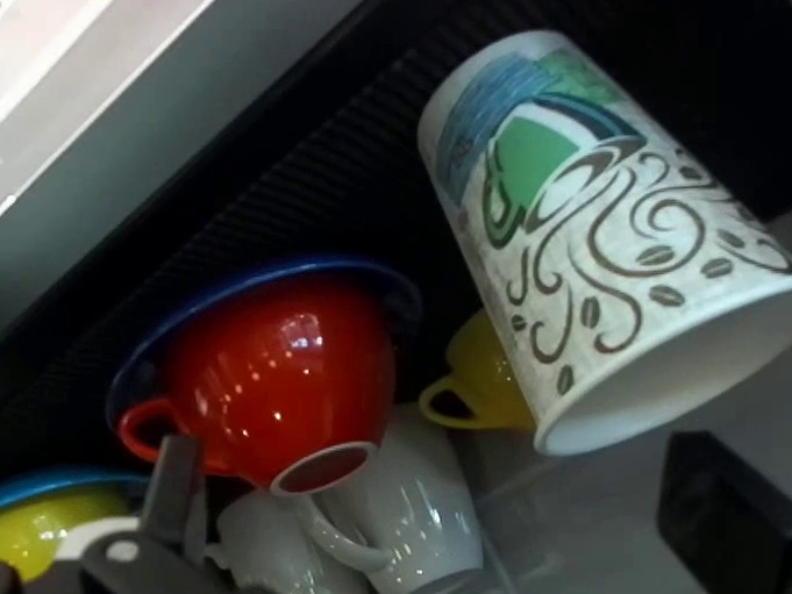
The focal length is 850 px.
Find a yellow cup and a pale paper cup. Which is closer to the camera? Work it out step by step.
Yellow cup: pixel (487, 377), depth ~ 44.5 cm
Pale paper cup: pixel (608, 238), depth ~ 21.8 cm
Depths: 21.8 < 44.5
Closer: pale paper cup
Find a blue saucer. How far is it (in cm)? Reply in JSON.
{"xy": [147, 352], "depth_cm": 30.8}
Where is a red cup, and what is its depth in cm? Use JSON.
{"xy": [282, 377], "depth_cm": 31.0}
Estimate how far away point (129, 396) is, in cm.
32.7
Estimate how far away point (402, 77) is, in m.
0.260
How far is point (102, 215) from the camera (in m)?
0.278
